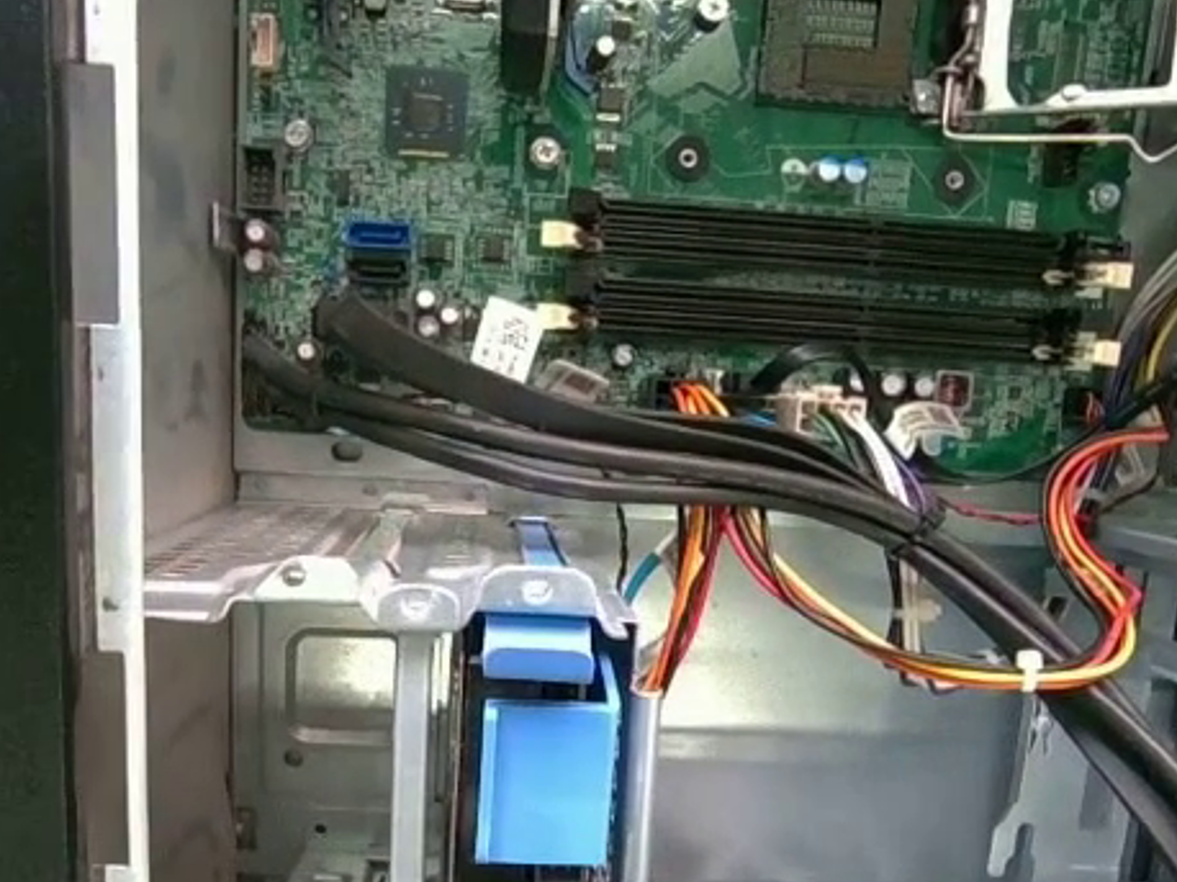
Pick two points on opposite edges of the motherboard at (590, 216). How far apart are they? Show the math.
Real span ≈ 24.3 cm
Edge pixels: (242, 216), (1119, 216)
Span in the image = 1119 - 242 = 877 px
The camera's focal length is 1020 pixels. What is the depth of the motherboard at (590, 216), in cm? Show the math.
Depth = focal length * real span / span in the image = 1020 * 24.3 / 877 = 28.3 cm
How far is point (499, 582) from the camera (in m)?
0.153
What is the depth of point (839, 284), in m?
0.281
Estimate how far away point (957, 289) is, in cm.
28.4
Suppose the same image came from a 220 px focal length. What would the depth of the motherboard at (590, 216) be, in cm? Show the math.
Depth = focal length * real span / span in the image = 220 * 24.3 / 877 = 6.1 cm
